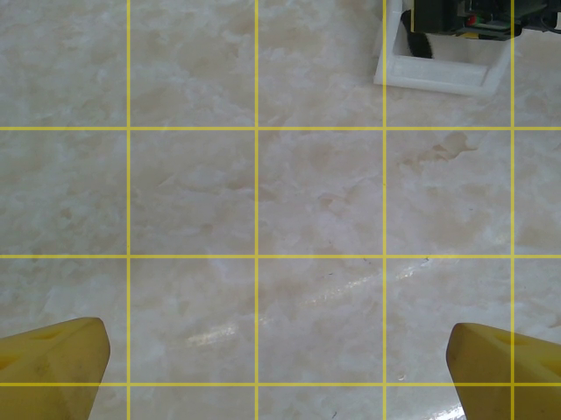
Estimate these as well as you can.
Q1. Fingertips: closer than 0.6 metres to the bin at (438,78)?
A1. Yes.

